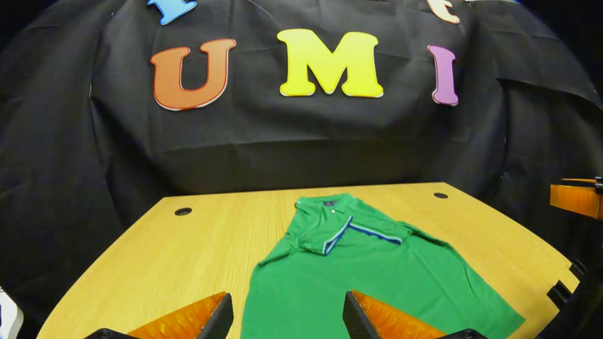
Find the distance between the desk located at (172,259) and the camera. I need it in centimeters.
35 cm
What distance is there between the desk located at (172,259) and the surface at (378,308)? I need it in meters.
0.39 m
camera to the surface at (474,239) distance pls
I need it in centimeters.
37 cm
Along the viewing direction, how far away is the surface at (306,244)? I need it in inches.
15 in
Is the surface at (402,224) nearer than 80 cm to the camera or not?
yes
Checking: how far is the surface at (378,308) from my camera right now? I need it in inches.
4 in
